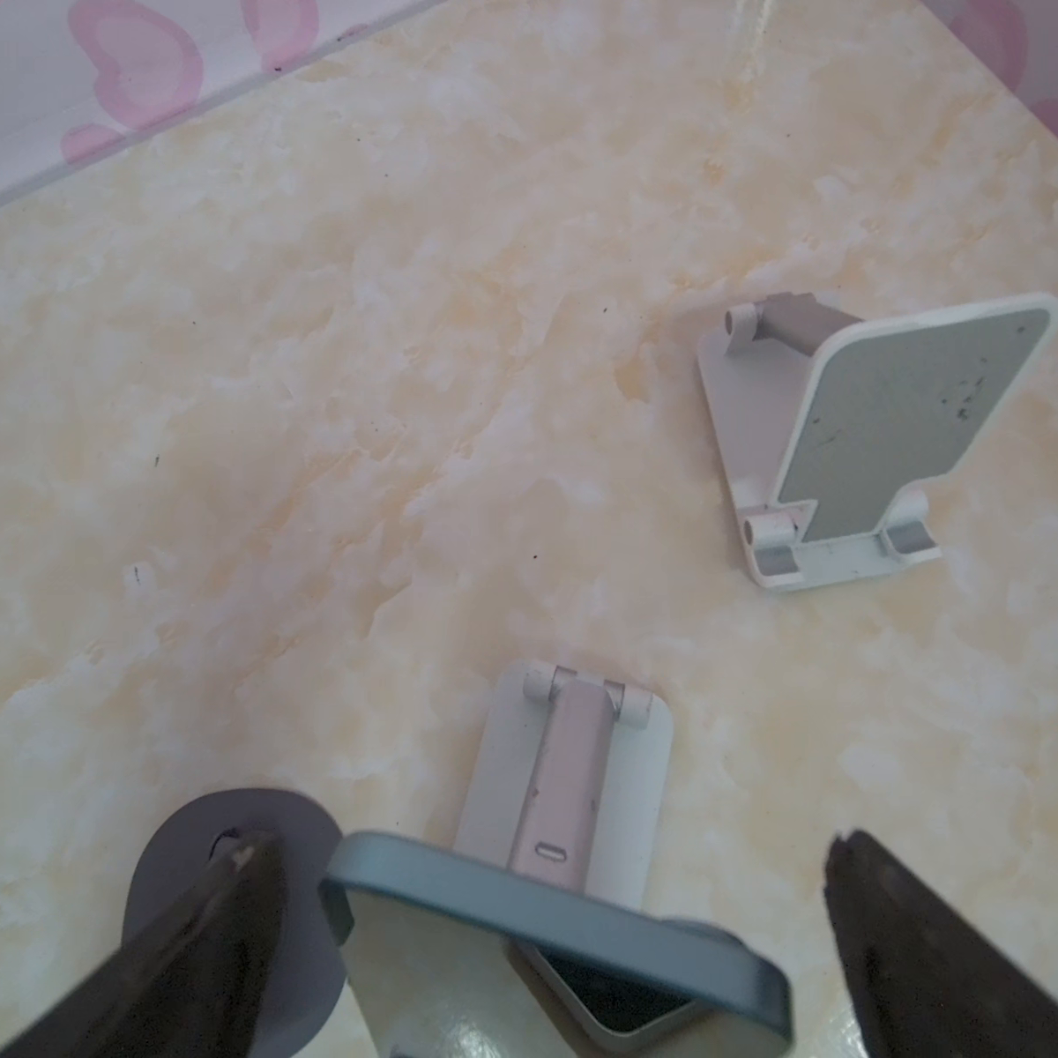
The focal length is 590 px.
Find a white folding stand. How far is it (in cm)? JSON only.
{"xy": [569, 770], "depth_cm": 17.5}
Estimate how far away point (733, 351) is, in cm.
25.0
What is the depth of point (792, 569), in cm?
21.8
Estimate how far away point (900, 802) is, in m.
0.210
